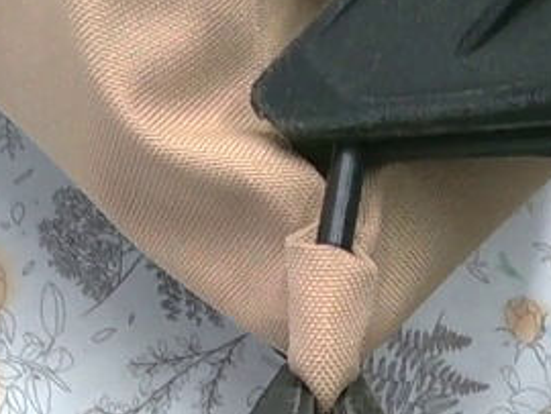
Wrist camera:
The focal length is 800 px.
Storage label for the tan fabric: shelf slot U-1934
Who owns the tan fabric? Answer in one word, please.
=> Unknown
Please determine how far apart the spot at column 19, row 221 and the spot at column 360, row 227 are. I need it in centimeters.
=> 20.0
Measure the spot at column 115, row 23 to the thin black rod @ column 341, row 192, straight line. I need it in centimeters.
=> 5.3
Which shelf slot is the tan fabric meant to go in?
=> Shelf slot U-1934
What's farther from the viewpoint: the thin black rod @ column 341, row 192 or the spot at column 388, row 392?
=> spot at column 388, row 392
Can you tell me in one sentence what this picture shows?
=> A gripper at the bottom edge holds a piece of tan woven fabric near a black rod and a dark, angular object, above a pale surface printed with plants.
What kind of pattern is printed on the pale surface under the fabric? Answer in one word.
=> Botanical
